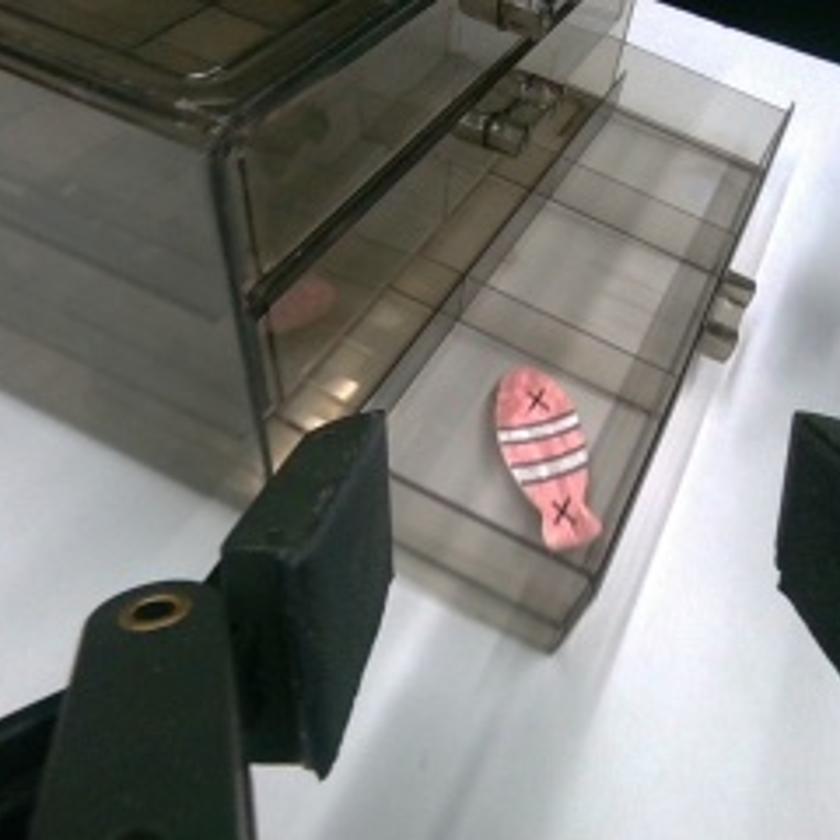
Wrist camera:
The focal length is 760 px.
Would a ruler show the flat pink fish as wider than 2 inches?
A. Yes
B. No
B
